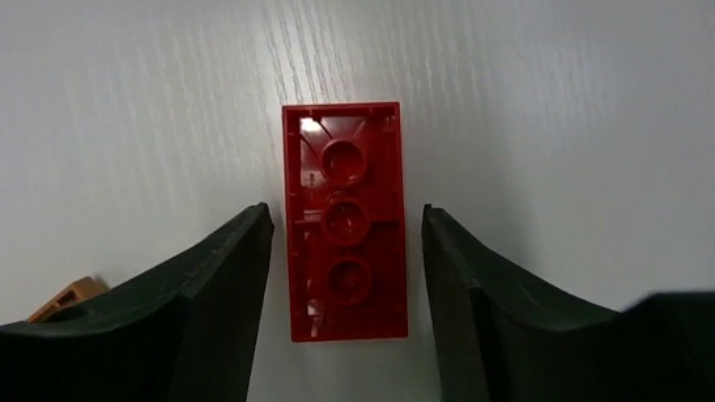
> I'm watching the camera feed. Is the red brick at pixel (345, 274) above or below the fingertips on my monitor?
below
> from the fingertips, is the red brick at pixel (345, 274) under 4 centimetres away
yes
